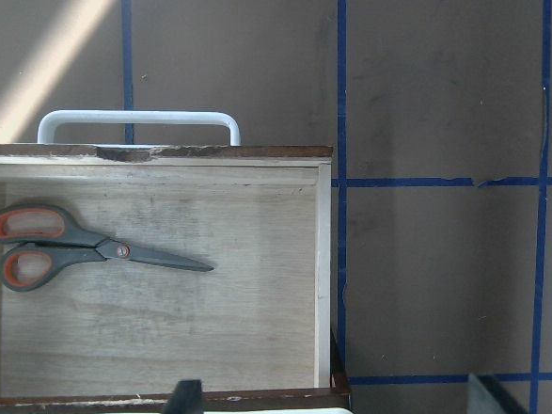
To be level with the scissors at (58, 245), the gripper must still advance 226 mm.
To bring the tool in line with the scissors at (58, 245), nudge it left.
